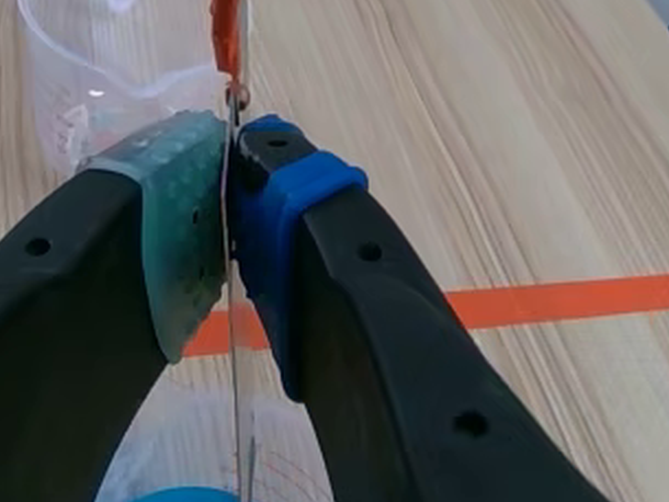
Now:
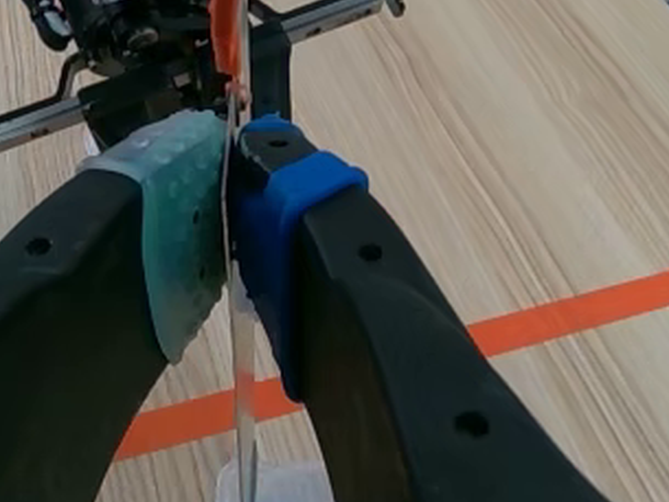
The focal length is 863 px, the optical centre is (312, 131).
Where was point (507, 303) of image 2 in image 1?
[463, 279]
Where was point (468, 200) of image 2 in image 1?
[432, 165]
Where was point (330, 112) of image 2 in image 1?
[295, 51]
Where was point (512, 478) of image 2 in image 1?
on the gripper
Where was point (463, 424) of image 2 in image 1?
on the gripper
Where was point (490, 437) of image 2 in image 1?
on the gripper
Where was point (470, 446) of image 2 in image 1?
on the gripper
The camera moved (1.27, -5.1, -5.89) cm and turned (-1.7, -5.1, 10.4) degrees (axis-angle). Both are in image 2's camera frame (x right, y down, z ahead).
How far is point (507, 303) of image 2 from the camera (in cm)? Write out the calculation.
Same point in image 1: (463, 279)
Lens distortion: small
With the camera's turn undone = (463, 279) rotated by (1.7, 5.1, -10.4) degrees = (565, 219)
Disparity in y = 219 - 303 = -84 px
Pixels from centre = 219 - 131 = 88 px
Depth = (focal length * move down - pixels from centre * move ahead) / disparity = (863 * (-5.1) - 88 * (-5.89)) / (-84) = (-4401.3 - (-518.32)) / (-84) = -3882.98 / (-84) = 46.2 cm
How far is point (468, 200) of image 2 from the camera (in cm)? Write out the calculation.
Same point in image 1: (432, 165)
Lens distortion: small
With the camera's turn undone = (432, 165) rotated by (1.7, 5.1, -10.4) degrees = (513, 110)
Disparity in y = 110 - 200 = -90 px
Pixels from centre = 110 - 131 = -21 px
Depth = (focal length * move down - pixels from centre * move ahead) / disparity = (863 * (-5.1) - (-21) * (-5.89)) / (-90) = (-4401.3 - 123.69) / (-90) = -4524.99 / (-90) = 50.3 cm
